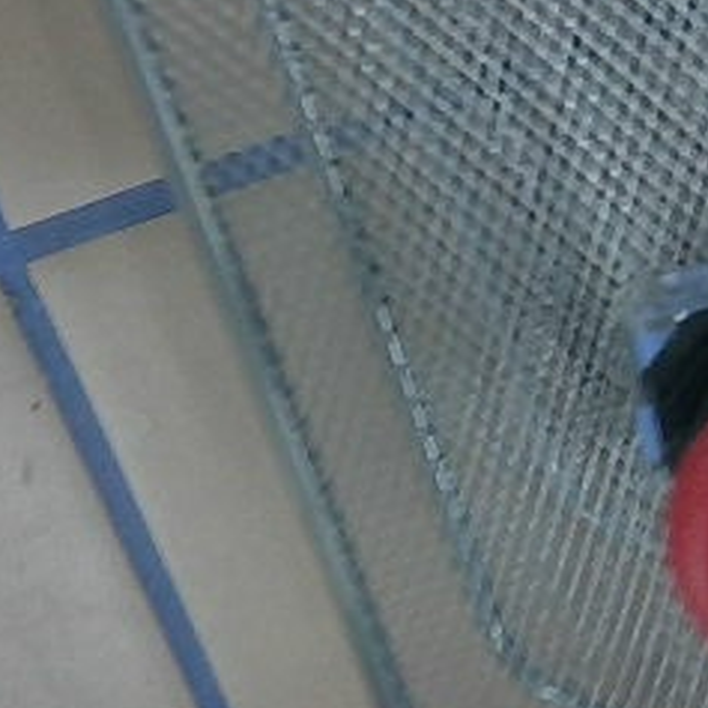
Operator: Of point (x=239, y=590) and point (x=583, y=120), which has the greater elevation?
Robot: Point (x=583, y=120).
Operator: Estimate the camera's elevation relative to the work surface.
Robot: Roughly 36.4 cm.
